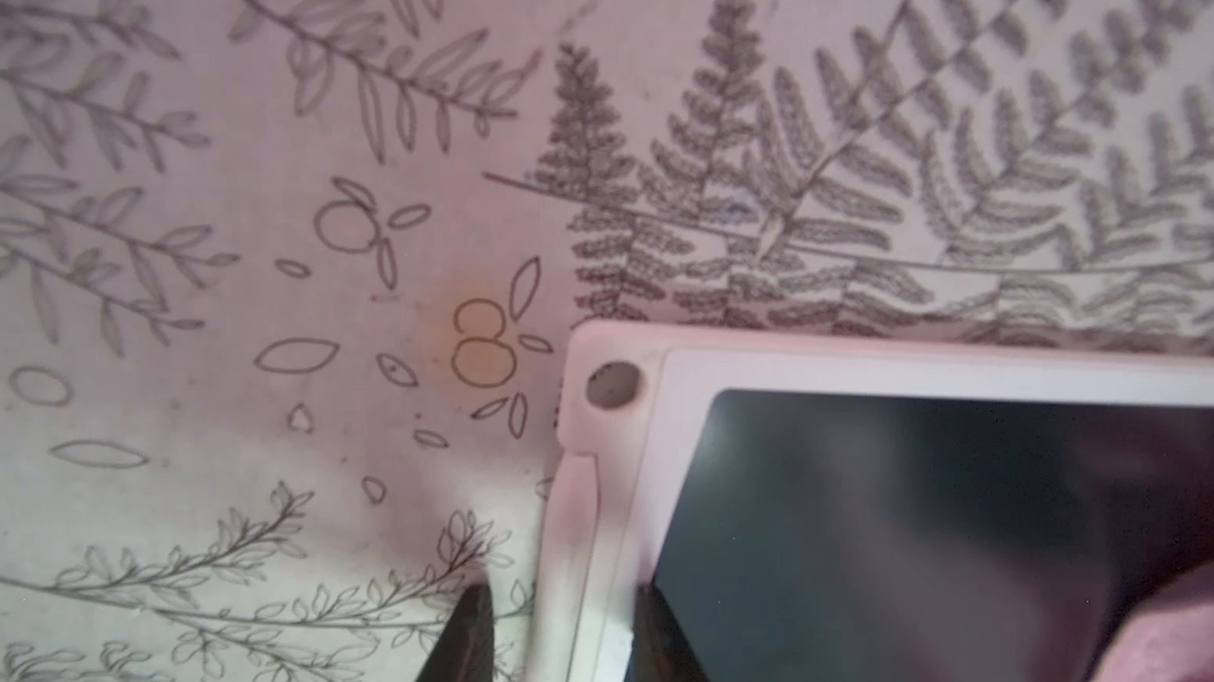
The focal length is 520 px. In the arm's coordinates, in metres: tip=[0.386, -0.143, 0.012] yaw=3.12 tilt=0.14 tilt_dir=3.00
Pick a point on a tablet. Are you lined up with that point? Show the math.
Tablet: at (901, 522)
Spot straight below the gripper: (577, 603)
Offset right in the picture: about 0.058 m
Offset up in the picture: about 0.014 m
Picture right, in the arm's axes = (cos(yaw), sin(yaw)) = (cos(3.12), sin(3.12)) = (-1.000, 0.022)
Picture up, in the arm's axes = (-sin(yaw), cos(yaw)) = (-0.022, -1.000)
Move = offset right * picture right + offset up * picture up = 0.058 * (-1.000, 0.022) + 0.014 * (-0.022, -1.000) = (-0.058, -0.013) m
Target = tip + move = (0.386, -0.143) + (-0.058, -0.013) = (0.328, -0.156) m
Distance to move = sqrt((-0.058)^2 + (-0.013)^2) = 0.059 m
Lined up (within 0.02 m)? 0.059 >= 0.02, so no
